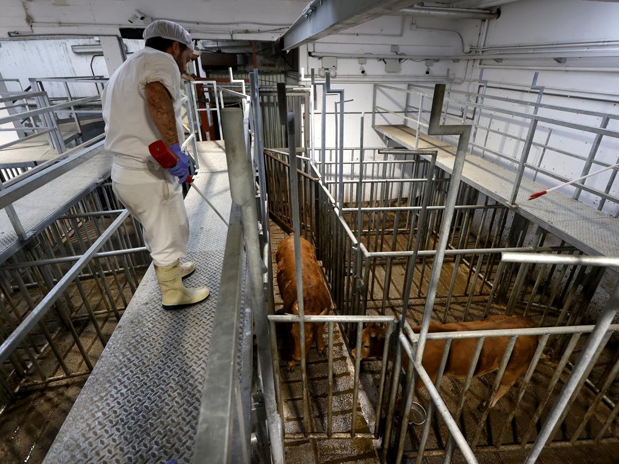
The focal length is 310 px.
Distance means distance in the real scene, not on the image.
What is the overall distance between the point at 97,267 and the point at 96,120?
334 inches

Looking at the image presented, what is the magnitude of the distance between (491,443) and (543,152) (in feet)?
15.2

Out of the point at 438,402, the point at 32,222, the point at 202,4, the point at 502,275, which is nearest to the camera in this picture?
the point at 438,402

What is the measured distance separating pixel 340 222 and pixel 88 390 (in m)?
2.71

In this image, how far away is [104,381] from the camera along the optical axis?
1737mm

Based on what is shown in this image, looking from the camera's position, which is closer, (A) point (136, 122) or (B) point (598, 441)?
(A) point (136, 122)

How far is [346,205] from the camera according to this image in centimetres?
1004

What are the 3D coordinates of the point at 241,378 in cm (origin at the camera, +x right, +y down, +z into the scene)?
(-31, 68, 145)

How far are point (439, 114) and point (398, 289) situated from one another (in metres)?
4.16

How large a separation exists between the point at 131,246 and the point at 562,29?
850 cm

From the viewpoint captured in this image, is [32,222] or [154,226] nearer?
[154,226]

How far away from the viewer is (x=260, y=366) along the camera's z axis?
5.73ft

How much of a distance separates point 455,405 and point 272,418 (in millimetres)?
2387

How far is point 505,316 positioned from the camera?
11.0ft

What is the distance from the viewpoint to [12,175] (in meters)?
6.89

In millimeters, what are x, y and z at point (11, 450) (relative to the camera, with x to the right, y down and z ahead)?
(-2582, 1895, 2759)

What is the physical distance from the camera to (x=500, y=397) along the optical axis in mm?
3151

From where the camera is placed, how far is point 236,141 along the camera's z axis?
3.40 ft

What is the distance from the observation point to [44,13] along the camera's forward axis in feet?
19.2

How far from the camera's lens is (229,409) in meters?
0.60

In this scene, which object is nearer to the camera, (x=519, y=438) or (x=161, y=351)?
(x=161, y=351)

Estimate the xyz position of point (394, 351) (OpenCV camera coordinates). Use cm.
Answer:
(63, 88, 230)

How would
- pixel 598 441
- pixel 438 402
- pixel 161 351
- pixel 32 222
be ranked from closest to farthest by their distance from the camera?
1. pixel 438 402
2. pixel 161 351
3. pixel 598 441
4. pixel 32 222
